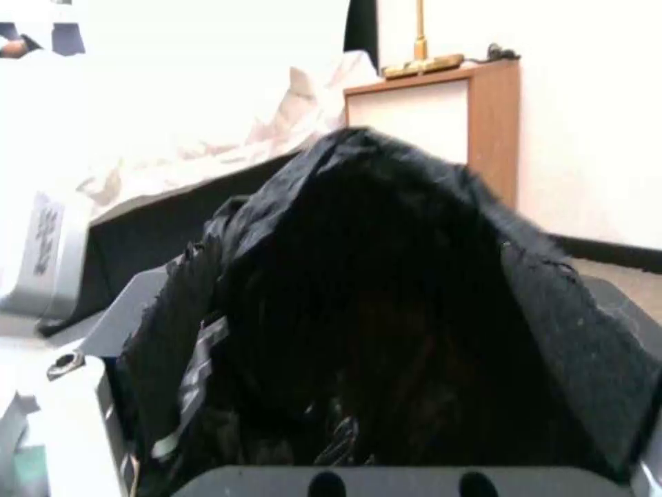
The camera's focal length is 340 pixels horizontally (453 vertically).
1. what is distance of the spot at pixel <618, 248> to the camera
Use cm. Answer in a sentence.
Measured from the camera, the spot at pixel <618, 248> is 90.4 centimetres away.
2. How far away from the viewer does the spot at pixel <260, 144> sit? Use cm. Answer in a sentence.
Along the camera's viewing axis, the spot at pixel <260, 144> is 85.2 centimetres out.
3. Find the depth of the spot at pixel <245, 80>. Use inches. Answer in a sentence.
Seen from the camera, the spot at pixel <245, 80> lies at a depth of 31.5 inches.
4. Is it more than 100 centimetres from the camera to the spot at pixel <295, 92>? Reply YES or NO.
NO
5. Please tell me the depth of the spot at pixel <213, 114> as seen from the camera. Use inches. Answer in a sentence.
Along the camera's viewing axis, the spot at pixel <213, 114> is 29.9 inches out.
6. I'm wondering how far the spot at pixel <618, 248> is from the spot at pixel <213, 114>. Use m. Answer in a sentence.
The straight-line distance between the spot at pixel <213, 114> and the spot at pixel <618, 248> is 1.081 metres.
